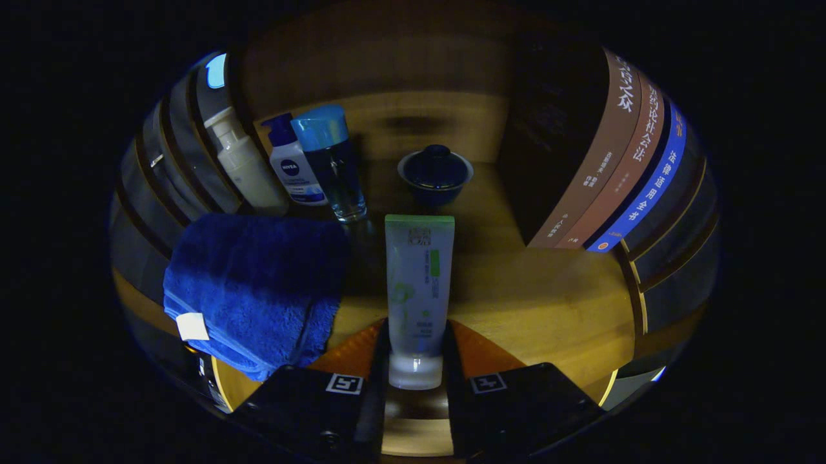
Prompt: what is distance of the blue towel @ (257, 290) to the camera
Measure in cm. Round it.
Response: 11 cm

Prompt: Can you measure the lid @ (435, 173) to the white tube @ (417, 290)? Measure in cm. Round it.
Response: 12 cm

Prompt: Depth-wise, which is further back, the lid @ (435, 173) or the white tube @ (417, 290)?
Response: the lid

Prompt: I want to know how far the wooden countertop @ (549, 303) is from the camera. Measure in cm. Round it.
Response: 16 cm

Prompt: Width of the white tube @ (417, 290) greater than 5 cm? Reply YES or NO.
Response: NO

